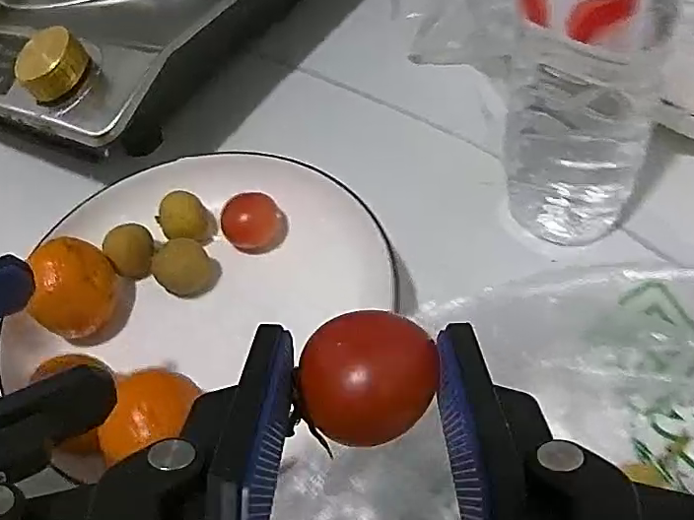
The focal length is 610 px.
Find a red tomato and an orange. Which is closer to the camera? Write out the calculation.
Red tomato: at (253, 224), depth ≈ 27.2 cm
Orange: at (73, 277), depth ≈ 23.2 cm
Compare the depths: 23.2 < 27.2
Closer: orange
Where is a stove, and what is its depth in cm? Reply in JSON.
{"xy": [89, 45], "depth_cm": 30.9}
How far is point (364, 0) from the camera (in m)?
0.478
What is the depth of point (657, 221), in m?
0.284
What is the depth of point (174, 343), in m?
0.249
